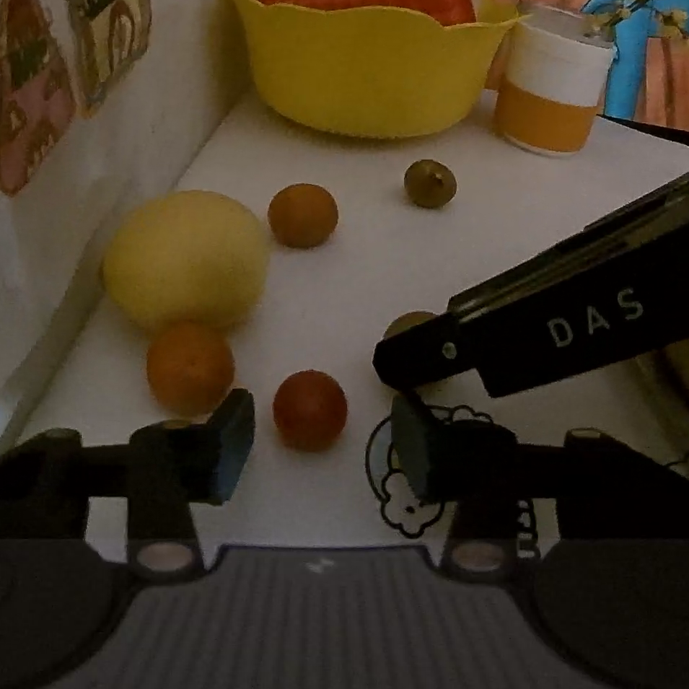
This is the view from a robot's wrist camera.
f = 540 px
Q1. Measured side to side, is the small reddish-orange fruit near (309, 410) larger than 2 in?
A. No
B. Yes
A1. A

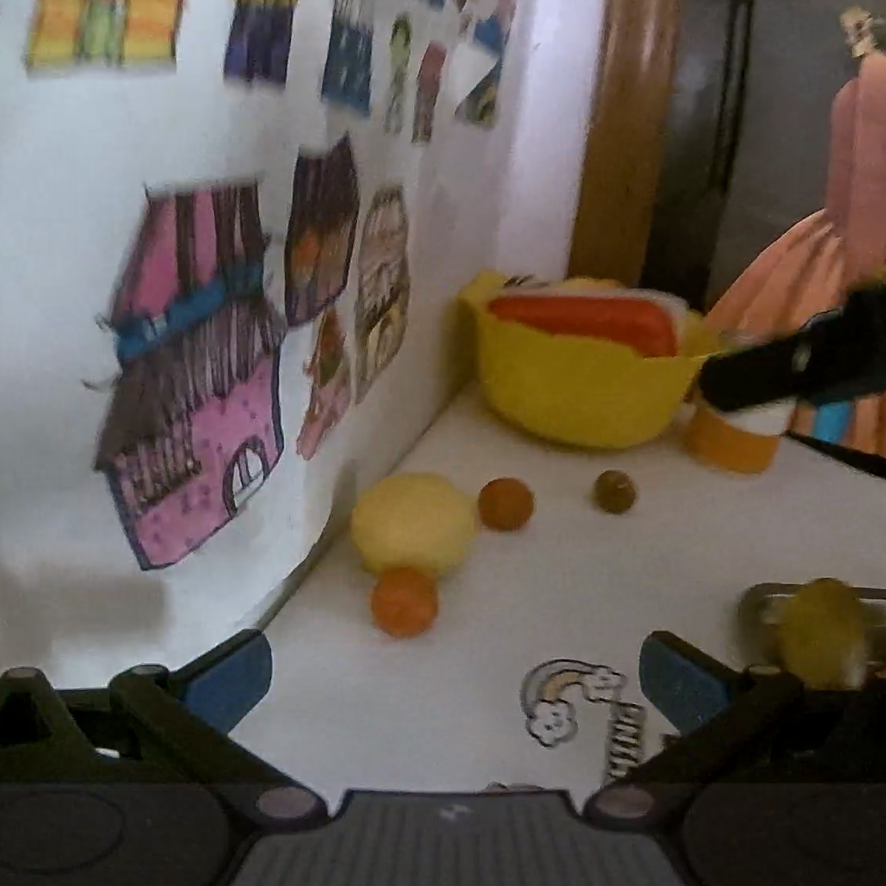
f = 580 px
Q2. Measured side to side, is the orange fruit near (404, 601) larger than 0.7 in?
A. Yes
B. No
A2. A

